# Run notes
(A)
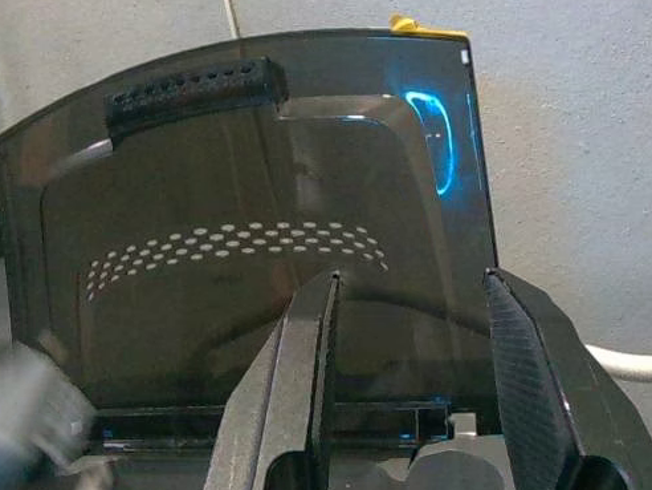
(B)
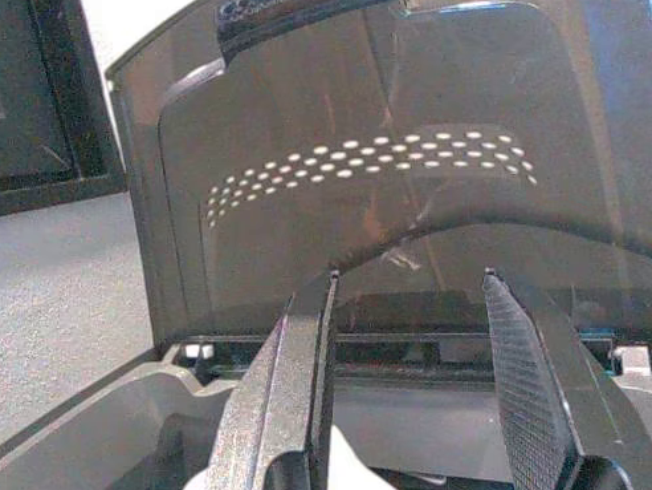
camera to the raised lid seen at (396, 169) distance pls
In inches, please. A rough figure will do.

roughly 16 inches

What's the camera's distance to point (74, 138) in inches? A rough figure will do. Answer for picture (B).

roughly 27 inches

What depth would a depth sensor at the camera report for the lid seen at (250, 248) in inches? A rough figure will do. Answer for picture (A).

roughly 17 inches

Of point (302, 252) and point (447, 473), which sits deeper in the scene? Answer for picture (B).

point (302, 252)

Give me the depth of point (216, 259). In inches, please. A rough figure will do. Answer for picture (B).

roughly 20 inches

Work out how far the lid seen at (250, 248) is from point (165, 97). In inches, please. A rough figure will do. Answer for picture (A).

roughly 6 inches

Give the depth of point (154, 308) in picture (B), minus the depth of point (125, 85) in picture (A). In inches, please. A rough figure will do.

3 inches

